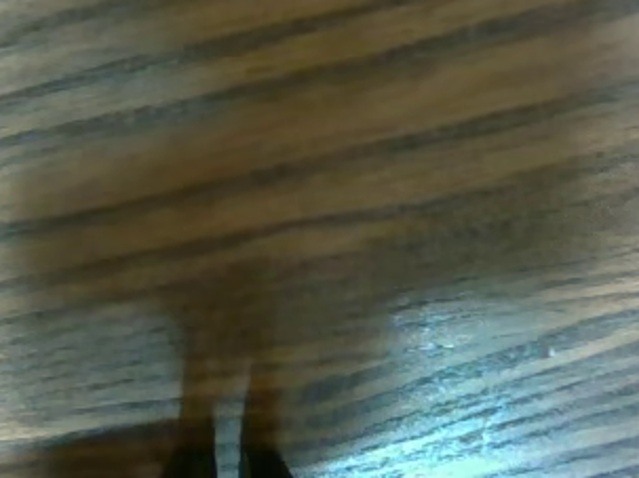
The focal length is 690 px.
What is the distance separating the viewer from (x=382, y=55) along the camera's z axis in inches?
2.84

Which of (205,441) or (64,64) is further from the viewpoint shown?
(205,441)

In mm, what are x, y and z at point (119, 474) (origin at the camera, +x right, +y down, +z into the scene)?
(-29, 34, 97)

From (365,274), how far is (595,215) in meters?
0.026

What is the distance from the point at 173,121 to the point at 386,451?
5.3cm

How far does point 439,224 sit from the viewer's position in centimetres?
8.0

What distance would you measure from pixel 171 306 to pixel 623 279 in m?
0.054

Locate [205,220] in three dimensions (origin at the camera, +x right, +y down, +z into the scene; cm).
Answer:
(-1.4, -0.2, 8.0)

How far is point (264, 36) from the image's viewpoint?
7.1 centimetres

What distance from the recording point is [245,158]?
77 mm

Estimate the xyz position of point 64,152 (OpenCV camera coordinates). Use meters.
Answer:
(-0.030, -0.010, 0.076)

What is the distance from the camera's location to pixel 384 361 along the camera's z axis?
88 mm

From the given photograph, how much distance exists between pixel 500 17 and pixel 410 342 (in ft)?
0.129

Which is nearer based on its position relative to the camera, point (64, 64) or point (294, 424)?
point (64, 64)

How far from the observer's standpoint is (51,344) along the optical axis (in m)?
0.087

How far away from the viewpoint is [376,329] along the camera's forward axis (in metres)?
0.086

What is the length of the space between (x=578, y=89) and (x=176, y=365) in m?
0.058

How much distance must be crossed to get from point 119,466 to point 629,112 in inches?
3.12

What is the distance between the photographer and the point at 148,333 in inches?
3.41

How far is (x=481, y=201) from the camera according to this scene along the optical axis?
0.079 m
